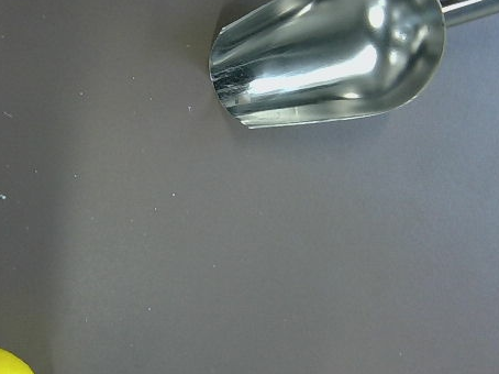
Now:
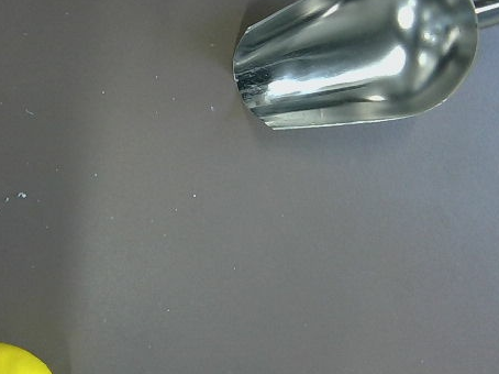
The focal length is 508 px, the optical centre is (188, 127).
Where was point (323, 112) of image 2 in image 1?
[297, 110]
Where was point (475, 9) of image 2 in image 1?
[442, 8]
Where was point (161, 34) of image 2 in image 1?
[137, 35]
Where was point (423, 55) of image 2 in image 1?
[394, 54]
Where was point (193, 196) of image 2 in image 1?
[173, 195]
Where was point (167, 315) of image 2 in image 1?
[148, 313]
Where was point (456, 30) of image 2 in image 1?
[425, 28]
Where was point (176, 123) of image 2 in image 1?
[154, 123]
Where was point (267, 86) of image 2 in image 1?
[243, 85]
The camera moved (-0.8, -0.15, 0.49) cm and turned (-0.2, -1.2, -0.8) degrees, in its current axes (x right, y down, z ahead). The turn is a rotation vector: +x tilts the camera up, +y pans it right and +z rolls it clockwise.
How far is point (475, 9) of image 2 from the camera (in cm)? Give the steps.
Match in image 1: (442, 8)
Lens distortion: small
With the camera's turn undone = (442, 8) rotated by (0.2, 1.2, 0.8) degrees = (457, 9)
Disparity in x = 457 − 475 = -18 px
Pixels from centre = 457 − 188 = 269 px
Depth = (focal length × move right − pixels from centre × move ahead) ÷ disparity = (508 × (-0.8) − 269 × 0.49) ÷ (-18) = (-406.4 − 131.81) ÷ (-18) = -538.21 ÷ (-18) = 29.9 cm
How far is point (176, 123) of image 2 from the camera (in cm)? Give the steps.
Match in image 1: (154, 123)
Lens distortion: small
With the camera's turn undone = (154, 123) rotated by (0.2, 1.2, 0.8) degrees = (165, 121)
Disparity in x = 165 − 176 = -11 px
Pixels from centre = 165 − 188 = -23 px
Depth = (focal length × move right − pixels from centre × move ahead) ÷ disparity = (508 × (-0.8) − (-23) × 0.49) ÷ (-11) = (-406.4 − (-11.27)) ÷ (-11) = -395.13 ÷ (-11) = 35.9 cm
